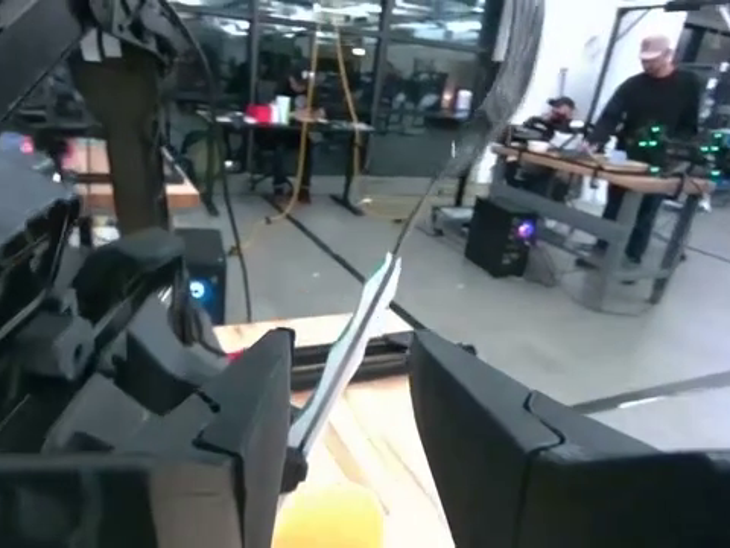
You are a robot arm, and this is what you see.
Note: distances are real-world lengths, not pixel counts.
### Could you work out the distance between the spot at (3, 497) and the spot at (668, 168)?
Roughly 380.2cm in a straight line.

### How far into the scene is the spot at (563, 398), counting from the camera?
I'd say 231.3cm.

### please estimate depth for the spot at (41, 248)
It's 13.8cm away.

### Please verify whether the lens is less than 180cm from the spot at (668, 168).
Nope

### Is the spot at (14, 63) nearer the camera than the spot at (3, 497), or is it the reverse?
The spot at (3, 497), by the look of it.

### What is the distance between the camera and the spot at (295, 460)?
About 15.8cm.

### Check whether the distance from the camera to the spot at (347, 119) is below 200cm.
Nope

